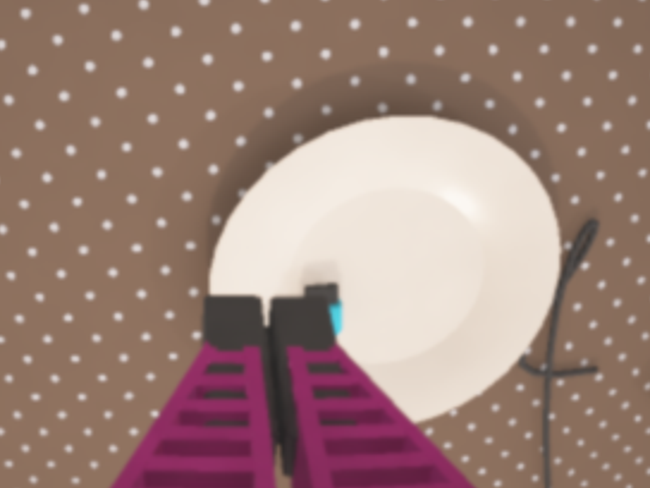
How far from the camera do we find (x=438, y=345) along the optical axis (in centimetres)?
44.8

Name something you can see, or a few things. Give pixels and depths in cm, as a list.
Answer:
- plate [405, 252]: 41.6 cm

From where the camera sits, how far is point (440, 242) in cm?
41.6

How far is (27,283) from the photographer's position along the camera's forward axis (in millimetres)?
398

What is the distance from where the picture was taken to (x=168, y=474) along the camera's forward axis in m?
0.07

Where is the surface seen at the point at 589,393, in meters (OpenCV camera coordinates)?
(0.176, 0.099, 0.492)

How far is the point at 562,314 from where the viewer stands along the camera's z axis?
0.46m

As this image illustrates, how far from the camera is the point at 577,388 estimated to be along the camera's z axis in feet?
1.60

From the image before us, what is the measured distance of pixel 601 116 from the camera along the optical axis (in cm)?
40.0

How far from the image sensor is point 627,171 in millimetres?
418
